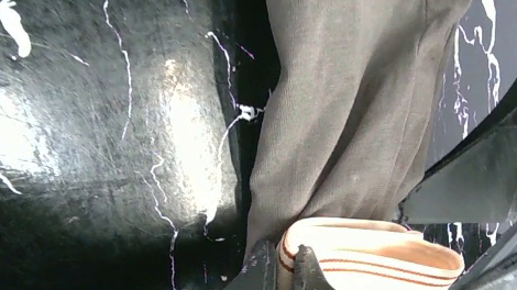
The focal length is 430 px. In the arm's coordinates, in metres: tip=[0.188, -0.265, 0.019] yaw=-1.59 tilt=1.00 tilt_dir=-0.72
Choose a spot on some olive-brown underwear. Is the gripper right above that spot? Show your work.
Olive-brown underwear: at (365, 87)
Spot straight below the gripper: (288, 256)
Offset right in the image ≈ 0.036 m
Offset up in the image ≈ 0.060 m
Image right, in the arm's axes = (cos(yaw), sin(yaw)) = (cos(-1.59), sin(-1.59)) = (-0.019, -1.000)
Image up, in the arm's axes = (-sin(yaw), cos(yaw)) = (1.000, -0.019)
Move = offset right × image right + offset up × image up = 0.036 × (-0.019, -1.000) + 0.060 × (1.000, -0.019) = (0.059, -0.037) m
Target = tip + move = (0.188, -0.265) + (0.059, -0.037) = (0.247, -0.302) m
Distance to move = √(0.059² + (-0.037)²) = 0.070 m
Lined up (within 0.02 m)? 0.070 ≥ 0.02, so no
